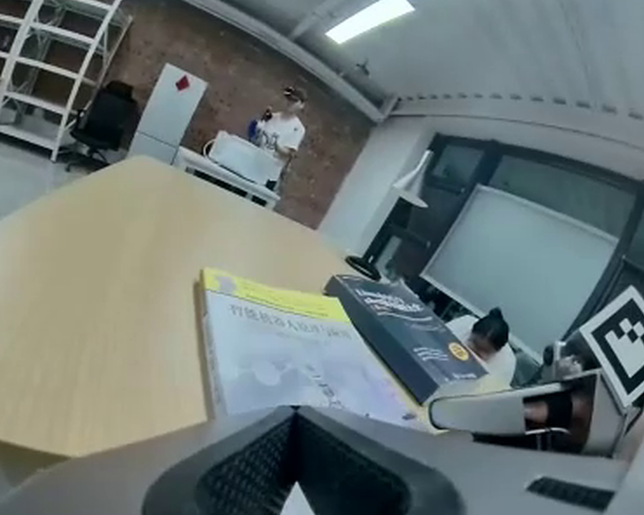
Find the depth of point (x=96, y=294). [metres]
0.16 m

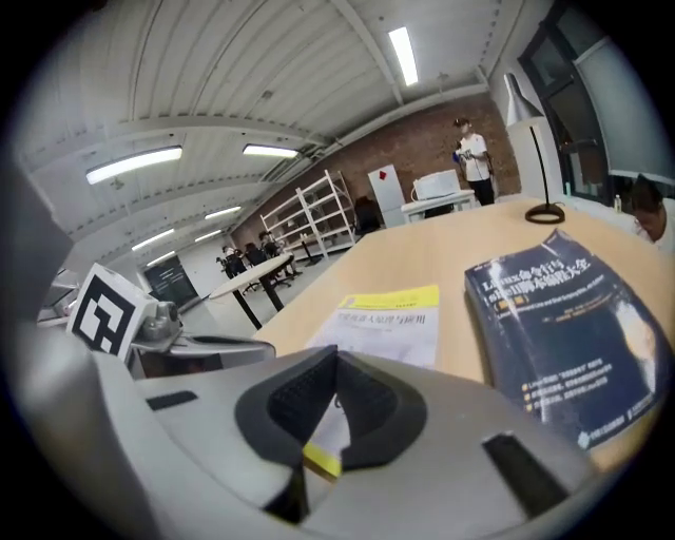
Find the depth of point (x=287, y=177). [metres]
4.17 m

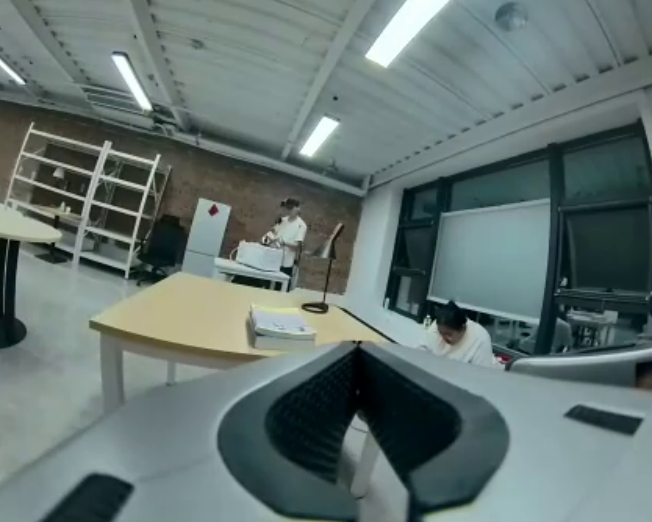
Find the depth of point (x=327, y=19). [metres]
1.29 m

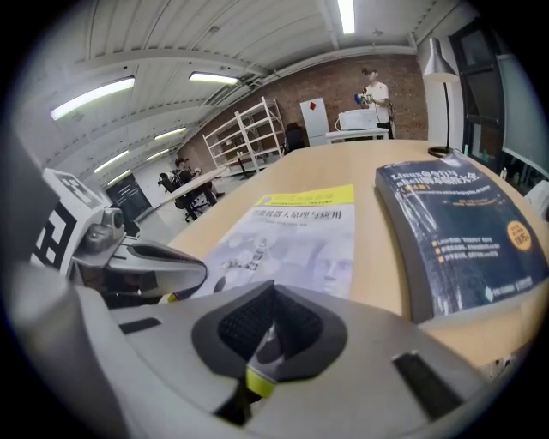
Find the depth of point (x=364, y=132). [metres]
1.19 m

